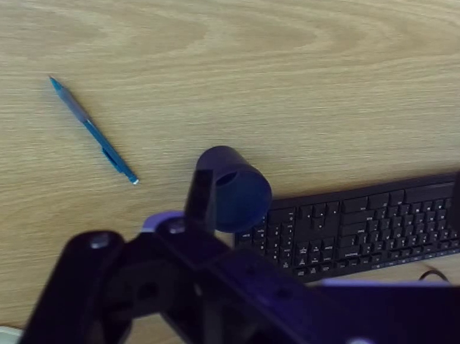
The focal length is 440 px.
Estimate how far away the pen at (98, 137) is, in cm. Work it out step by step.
Real size ≈ 14.4 cm
Endpoints: (49, 75), (135, 184)
Size in the image = sqrt((135 - 49)^2 + (184 - 75)^2) = 139 px
Distance = focal length * real size / size in the image = 440 * 14.4 / 139 = 45.6 cm
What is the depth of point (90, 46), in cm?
42.2
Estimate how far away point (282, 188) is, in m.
0.553
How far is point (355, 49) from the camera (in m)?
0.505
